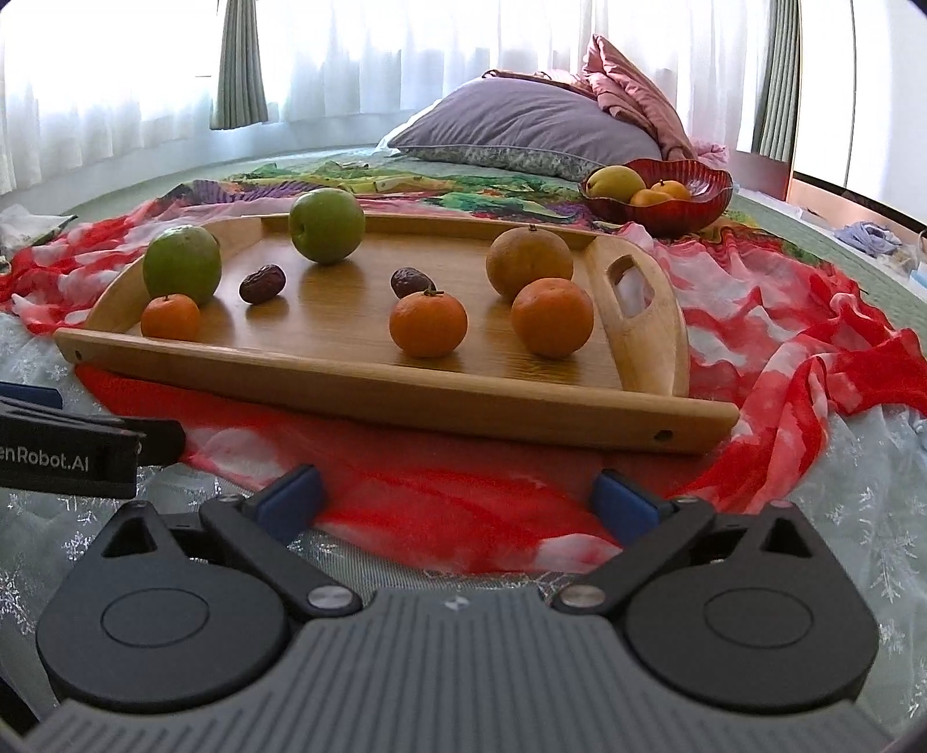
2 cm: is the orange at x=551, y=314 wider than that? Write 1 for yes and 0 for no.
1
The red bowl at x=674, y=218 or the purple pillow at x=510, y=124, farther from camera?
the purple pillow
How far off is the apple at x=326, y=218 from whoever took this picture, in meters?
around 0.283 m
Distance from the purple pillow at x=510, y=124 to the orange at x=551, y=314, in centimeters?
around 86.7 cm
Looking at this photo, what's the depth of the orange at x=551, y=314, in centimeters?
around 19.6 cm
